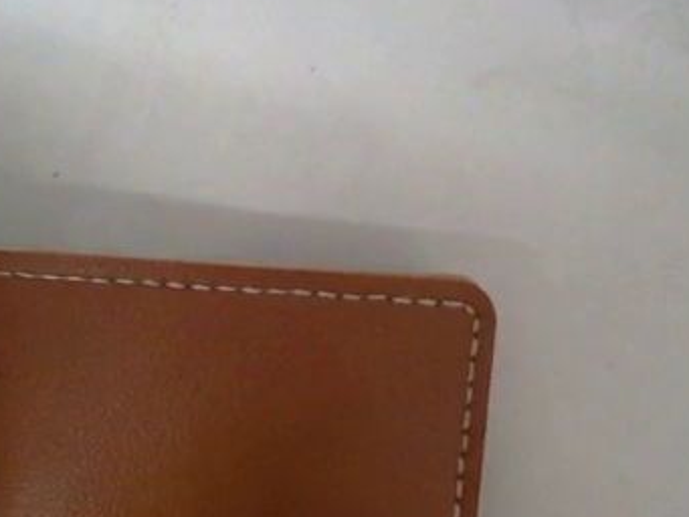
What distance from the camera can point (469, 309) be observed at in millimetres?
95

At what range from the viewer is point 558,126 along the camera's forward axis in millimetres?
112

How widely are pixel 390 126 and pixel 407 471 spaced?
0.152 ft

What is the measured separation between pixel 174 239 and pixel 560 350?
55 millimetres

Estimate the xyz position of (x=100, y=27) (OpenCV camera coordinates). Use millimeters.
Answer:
(-34, -32, 110)

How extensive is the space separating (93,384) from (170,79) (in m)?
0.04

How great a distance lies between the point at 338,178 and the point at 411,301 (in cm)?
2.4

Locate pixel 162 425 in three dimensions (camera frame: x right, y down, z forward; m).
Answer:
(-0.022, 0.020, 0.092)

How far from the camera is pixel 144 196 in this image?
0.357 ft

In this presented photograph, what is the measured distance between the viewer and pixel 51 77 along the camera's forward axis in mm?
109

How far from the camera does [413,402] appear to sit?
0.09m

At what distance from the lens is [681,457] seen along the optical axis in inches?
4.38

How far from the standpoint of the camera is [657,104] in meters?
0.11

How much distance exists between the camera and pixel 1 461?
0.299ft

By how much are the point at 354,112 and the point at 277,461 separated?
1.91 inches

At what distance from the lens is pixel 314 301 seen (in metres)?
0.09

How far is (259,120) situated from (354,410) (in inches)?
1.67

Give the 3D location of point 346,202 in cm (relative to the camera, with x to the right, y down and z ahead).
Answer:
(0.0, -0.7, 11.0)
